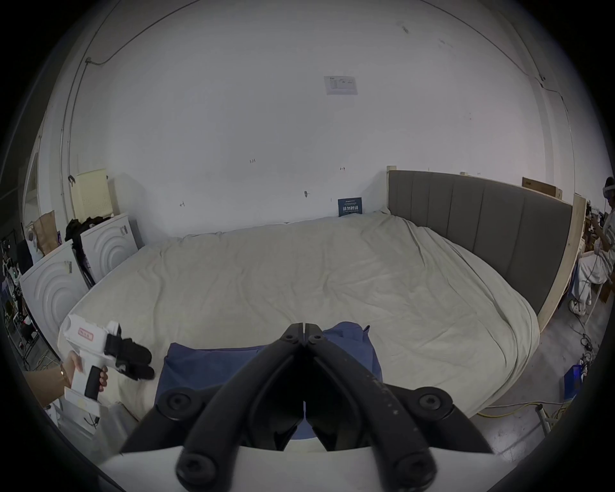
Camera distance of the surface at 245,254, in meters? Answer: 0.78
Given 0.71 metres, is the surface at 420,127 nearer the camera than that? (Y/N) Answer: N
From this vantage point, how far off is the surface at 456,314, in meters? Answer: 0.33
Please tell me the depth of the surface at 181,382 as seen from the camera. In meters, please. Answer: 0.24
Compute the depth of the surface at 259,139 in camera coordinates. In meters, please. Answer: 1.06
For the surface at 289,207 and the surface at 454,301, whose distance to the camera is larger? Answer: surface at 289,207
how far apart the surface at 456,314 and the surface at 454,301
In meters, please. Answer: 0.05
